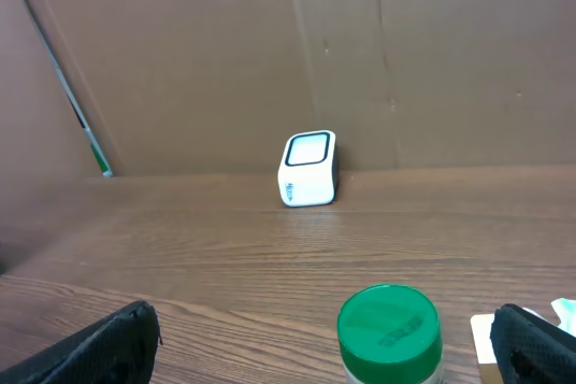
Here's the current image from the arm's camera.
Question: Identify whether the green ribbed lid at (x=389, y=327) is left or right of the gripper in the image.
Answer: Right.

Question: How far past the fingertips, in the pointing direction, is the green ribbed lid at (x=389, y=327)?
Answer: About 9.1 centimetres.

